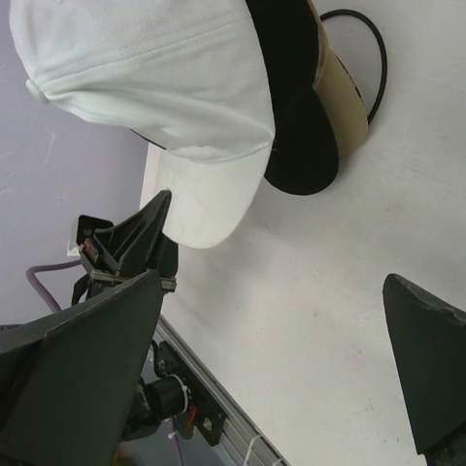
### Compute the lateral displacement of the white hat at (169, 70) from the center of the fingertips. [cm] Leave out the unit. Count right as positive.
-6.1

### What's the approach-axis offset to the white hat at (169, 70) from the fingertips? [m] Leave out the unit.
0.126

